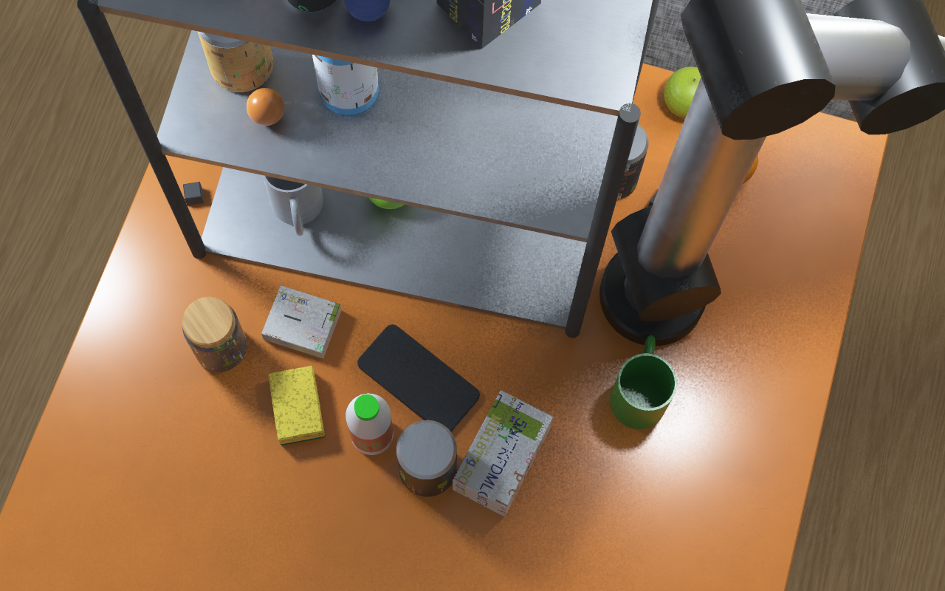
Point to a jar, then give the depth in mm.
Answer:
(214, 334), 1753 mm

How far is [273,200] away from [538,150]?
419 millimetres

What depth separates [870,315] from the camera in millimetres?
2873

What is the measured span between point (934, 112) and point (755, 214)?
18.03 inches

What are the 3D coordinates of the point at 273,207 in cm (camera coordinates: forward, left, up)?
(188.8, 26.7, 11.8)

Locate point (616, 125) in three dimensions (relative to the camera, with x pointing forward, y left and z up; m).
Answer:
(1.306, -0.134, 0.157)

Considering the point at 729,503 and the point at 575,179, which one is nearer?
the point at 575,179

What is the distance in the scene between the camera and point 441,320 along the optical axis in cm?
188.1

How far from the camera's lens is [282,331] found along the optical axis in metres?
1.845

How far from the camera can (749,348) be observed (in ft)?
6.152

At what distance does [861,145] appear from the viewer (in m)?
1.980

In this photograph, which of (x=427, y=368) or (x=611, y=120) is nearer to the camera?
(x=611, y=120)

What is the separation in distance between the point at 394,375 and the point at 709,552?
1.520ft

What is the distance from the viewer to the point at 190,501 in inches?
70.57

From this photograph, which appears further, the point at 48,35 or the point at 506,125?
the point at 48,35

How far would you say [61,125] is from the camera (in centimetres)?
298.9

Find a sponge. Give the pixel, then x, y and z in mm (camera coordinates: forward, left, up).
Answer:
(296, 405), at (1806, 226, -142)

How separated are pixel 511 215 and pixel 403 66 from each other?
0.330 meters

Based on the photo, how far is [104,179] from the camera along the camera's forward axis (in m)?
2.948
